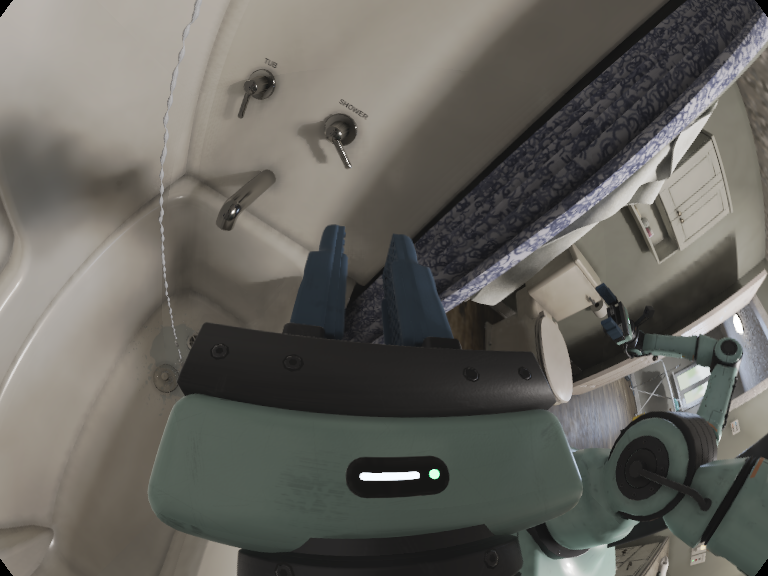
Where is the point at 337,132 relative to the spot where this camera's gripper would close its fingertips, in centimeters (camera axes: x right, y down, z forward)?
(-7.2, -25.7, 29.4)

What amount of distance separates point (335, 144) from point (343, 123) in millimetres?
46

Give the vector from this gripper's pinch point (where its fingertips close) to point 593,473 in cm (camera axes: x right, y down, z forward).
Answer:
(23.1, 21.5, 4.2)

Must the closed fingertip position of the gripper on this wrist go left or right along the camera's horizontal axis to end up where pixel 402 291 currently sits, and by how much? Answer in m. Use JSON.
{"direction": "right", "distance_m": 0.017}

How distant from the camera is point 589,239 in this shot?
4.646ft

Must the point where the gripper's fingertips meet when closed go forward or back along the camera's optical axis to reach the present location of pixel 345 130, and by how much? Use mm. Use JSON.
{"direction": "forward", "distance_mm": 309}

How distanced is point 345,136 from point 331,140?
0.103ft

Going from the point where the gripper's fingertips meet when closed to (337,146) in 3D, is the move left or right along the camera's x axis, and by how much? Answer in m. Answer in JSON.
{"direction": "left", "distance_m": 0.074}

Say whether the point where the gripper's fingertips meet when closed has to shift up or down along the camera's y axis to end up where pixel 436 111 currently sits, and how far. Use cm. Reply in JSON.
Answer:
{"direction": "up", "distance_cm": 28.8}

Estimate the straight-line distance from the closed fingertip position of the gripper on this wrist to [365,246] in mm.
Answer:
538

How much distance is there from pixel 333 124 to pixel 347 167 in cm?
8.7

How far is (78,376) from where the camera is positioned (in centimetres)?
39.6

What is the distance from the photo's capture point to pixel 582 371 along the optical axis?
235.8 centimetres

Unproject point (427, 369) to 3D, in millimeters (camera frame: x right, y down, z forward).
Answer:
(10, 20, 66)

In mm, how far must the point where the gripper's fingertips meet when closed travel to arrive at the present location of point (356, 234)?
524

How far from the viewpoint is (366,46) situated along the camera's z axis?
356 mm

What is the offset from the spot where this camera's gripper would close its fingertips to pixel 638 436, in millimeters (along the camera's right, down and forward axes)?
(245, 156, 7)

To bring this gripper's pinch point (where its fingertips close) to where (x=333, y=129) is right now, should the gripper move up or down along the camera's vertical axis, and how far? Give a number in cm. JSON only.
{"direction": "up", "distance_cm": 26.2}

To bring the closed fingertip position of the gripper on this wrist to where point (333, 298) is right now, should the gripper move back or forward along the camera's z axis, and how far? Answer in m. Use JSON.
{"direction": "back", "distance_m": 0.057}

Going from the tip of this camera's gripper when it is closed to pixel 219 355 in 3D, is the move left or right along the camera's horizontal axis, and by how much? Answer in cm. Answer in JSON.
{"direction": "left", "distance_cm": 2.7}
